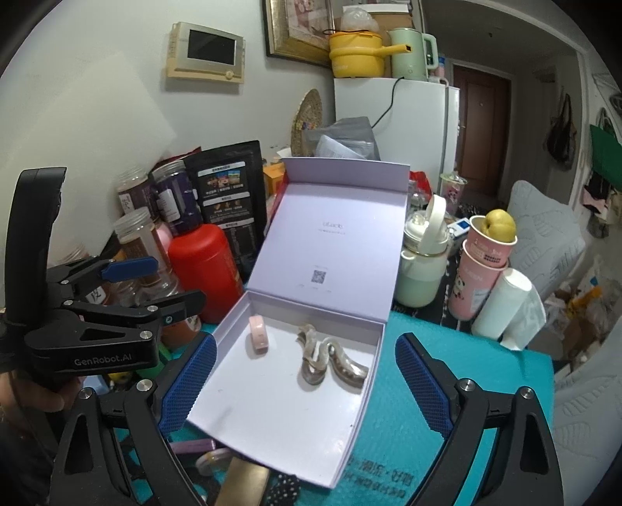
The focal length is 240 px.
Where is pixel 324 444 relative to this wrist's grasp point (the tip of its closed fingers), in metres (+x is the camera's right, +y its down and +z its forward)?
(0.021, 0.179, 0.102)

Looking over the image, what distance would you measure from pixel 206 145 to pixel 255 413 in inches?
22.67

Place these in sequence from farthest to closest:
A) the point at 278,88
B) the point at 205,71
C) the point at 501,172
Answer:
the point at 501,172 → the point at 278,88 → the point at 205,71

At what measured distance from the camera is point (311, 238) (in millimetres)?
385

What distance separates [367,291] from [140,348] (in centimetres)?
29.0

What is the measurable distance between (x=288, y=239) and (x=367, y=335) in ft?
0.650

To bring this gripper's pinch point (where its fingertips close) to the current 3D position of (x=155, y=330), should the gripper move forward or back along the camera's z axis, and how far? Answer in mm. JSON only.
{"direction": "back", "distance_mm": 20}

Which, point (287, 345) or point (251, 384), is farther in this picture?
point (287, 345)

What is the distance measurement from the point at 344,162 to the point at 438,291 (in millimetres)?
311

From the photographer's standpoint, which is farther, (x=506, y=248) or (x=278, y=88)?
(x=278, y=88)

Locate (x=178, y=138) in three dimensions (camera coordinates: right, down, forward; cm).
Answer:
(-28.7, -28.6, 42.8)

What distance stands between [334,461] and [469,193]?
12.248 ft

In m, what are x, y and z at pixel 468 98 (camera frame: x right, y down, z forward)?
(2.282, -2.359, 2.157)

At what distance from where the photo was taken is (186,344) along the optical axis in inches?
13.60

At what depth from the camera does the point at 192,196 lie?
0.356m

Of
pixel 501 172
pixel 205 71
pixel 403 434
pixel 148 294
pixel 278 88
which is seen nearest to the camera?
pixel 403 434

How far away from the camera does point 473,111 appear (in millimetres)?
2235

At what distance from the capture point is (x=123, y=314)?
10.5 cm

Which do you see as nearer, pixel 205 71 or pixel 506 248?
pixel 506 248

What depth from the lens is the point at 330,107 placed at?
967 mm

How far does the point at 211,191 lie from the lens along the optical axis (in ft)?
1.271

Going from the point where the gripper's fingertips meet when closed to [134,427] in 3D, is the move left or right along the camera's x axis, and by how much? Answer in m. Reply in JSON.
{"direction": "left", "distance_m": 0.054}

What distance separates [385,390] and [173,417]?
29.2cm

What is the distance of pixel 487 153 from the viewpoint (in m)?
2.455

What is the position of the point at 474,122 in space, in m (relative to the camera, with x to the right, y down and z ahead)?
(2.401, -2.046, 2.310)

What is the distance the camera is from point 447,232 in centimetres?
32.4

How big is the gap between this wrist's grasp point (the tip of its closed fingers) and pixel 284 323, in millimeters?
270
